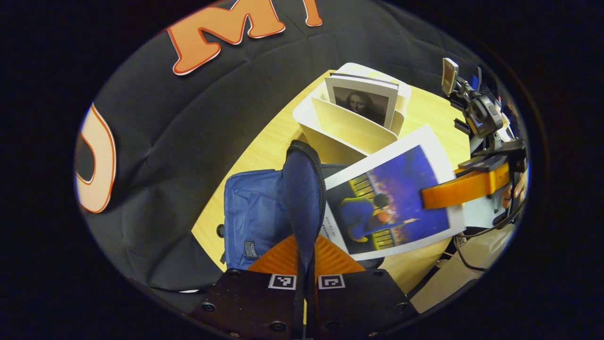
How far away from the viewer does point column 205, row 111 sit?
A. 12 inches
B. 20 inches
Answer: A
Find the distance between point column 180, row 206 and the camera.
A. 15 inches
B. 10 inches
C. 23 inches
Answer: A
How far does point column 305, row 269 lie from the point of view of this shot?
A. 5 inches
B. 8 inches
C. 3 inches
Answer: C
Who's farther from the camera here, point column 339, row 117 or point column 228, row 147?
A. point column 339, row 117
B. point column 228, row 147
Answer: B
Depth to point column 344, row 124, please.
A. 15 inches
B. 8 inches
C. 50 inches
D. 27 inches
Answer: A
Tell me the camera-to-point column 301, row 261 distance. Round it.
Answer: 3 inches
